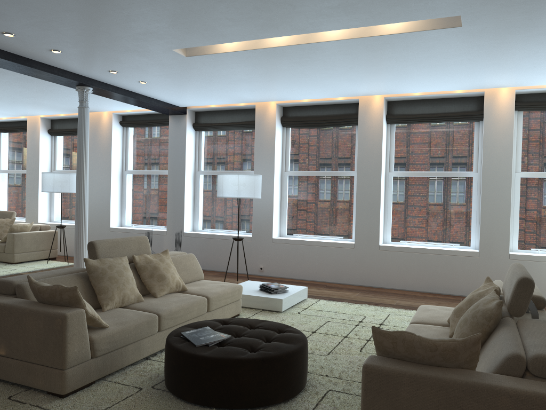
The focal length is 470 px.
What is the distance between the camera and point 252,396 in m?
3.02

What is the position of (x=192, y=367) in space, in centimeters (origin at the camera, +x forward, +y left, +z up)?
(307, 52, -105)

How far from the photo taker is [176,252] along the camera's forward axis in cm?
561

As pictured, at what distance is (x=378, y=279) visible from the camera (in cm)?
748

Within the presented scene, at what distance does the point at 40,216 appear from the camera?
1052cm

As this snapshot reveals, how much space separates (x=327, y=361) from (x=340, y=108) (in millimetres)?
5040

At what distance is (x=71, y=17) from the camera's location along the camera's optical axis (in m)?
4.37

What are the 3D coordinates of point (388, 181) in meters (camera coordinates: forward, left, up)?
(7.73, -1.89, 0.39)

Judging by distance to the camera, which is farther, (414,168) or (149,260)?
(414,168)

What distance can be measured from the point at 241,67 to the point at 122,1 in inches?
83.3

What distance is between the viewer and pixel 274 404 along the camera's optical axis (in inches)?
123

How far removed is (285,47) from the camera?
5.08 metres

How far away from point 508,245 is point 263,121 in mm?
4343

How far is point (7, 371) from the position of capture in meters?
3.31

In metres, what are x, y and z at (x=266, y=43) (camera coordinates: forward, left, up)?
(5.12, 0.07, 1.75)

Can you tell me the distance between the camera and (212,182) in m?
9.06

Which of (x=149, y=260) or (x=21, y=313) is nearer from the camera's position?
(x=21, y=313)

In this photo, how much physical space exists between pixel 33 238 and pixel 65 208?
1638 mm

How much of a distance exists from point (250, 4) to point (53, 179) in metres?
6.14

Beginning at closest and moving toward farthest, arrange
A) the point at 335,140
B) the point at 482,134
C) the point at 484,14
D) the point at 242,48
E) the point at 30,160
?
the point at 484,14 → the point at 242,48 → the point at 482,134 → the point at 335,140 → the point at 30,160

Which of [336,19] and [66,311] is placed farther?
[336,19]

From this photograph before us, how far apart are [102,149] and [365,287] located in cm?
597

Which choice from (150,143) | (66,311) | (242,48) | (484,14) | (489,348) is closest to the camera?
(489,348)
